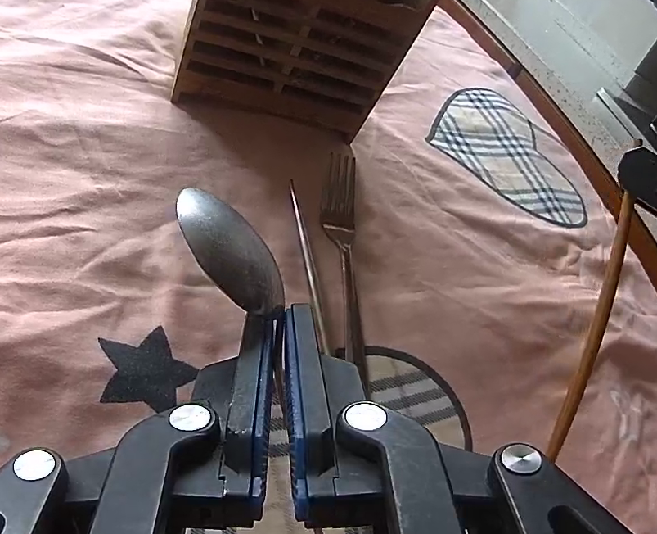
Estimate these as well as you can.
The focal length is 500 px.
Question: How far does the metal spoon at (231, 252) lie from the point of view of this shot?
A: 37 cm B: 64 cm C: 12 cm D: 21 cm
Answer: C

Question: Work out which of the fork at (342, 220) and point (192, 466) is closer to the camera.
A: point (192, 466) B: the fork at (342, 220)
Answer: A

Question: Report the depth value at the wooden slatted utensil holder at (303, 31).
A: 60 cm B: 29 cm C: 20 cm D: 42 cm
Answer: B

Question: Depth estimate for point (77, 58), please.
A: 14 cm B: 29 cm
Answer: B

Question: I'm trying to tell which is farther from the camera, point (646, 425) or point (419, 337).
A: point (419, 337) B: point (646, 425)
Answer: B

Question: Estimate the camera's range to the thin metal stick at (309, 260).
A: 28 cm B: 159 cm C: 50 cm D: 89 cm
Answer: A

Question: So which is further, point (580, 125) or point (645, 70)?
A: point (580, 125) B: point (645, 70)
Answer: B

Question: What depth does the camera see point (510, 65) at?
A: 68 cm B: 35 cm C: 133 cm
Answer: A

